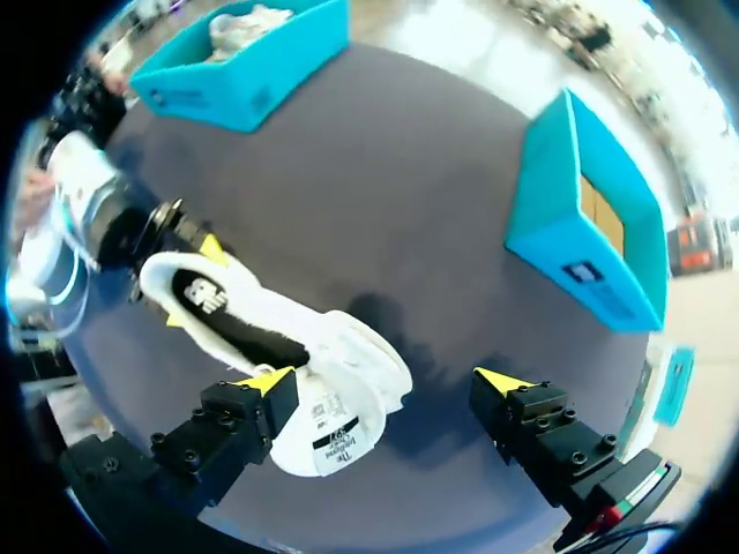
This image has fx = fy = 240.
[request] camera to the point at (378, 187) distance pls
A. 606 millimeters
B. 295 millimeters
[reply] B. 295 millimeters
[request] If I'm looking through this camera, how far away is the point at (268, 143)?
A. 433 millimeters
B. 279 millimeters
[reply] B. 279 millimeters
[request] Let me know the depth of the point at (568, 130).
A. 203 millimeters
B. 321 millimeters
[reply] A. 203 millimeters
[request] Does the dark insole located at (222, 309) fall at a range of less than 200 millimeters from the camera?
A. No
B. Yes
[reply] A. No
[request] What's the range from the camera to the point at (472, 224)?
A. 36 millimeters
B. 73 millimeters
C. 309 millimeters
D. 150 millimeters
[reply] C. 309 millimeters
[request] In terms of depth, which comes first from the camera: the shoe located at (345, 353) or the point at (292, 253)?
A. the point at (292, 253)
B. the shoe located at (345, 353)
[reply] B. the shoe located at (345, 353)
